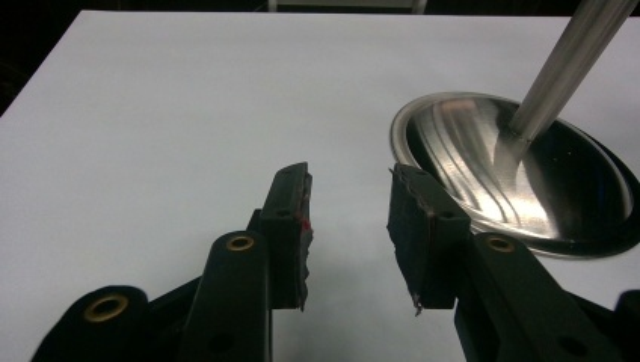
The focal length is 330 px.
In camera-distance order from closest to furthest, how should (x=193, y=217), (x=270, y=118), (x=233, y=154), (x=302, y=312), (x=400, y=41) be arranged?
(x=302, y=312), (x=193, y=217), (x=233, y=154), (x=270, y=118), (x=400, y=41)

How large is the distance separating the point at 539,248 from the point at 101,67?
0.301 m

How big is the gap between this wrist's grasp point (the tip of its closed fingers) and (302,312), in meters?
0.046

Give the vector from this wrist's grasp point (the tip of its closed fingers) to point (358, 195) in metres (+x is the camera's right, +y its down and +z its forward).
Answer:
(0.010, 0.000, 0.056)

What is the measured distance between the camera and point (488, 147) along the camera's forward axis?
0.202 metres

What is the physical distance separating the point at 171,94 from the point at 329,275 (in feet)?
0.551

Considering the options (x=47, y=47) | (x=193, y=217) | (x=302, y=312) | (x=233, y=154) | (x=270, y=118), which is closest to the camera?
(x=302, y=312)

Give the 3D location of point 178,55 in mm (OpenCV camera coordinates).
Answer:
(-114, -103, 264)

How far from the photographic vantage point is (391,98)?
0.797 feet

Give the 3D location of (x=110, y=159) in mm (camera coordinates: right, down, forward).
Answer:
(-111, -12, 172)

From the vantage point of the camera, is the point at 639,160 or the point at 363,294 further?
the point at 639,160

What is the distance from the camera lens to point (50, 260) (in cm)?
12.9

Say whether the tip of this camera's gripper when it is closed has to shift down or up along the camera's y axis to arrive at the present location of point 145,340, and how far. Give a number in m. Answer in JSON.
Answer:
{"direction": "down", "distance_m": 0.018}

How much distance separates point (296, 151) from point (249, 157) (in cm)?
2.7

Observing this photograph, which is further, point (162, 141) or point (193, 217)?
point (162, 141)

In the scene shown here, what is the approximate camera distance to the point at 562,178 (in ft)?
0.608

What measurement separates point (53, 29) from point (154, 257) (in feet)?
3.950

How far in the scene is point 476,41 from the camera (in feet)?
1.128

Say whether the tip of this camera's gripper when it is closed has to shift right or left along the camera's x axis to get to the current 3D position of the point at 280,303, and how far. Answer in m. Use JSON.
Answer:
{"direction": "left", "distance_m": 0.019}

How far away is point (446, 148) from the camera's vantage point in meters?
0.199

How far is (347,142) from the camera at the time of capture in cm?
20.1

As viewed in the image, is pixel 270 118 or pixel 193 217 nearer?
pixel 193 217

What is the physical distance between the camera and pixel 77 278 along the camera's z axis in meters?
0.125

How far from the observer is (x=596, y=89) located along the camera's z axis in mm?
284

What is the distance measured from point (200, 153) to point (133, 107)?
0.065 meters

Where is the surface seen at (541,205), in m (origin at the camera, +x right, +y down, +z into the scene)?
(0.116, 0.013, 0.170)

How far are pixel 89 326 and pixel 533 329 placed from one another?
6.6 cm
